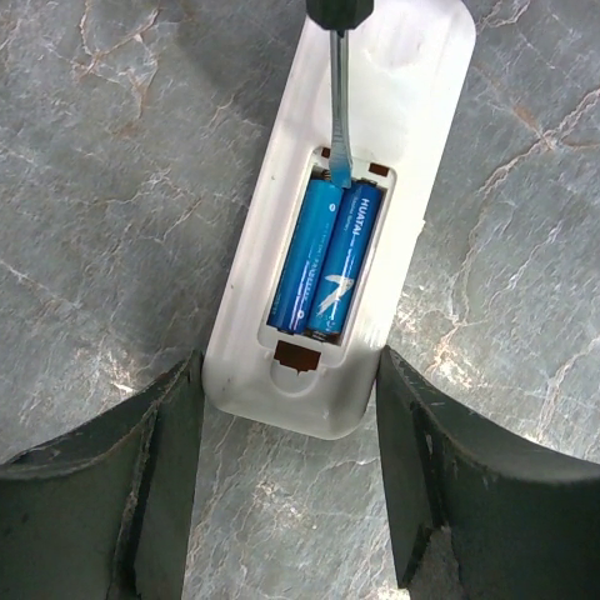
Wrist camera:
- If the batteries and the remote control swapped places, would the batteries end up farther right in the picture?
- yes
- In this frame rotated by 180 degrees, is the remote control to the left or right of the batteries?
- left
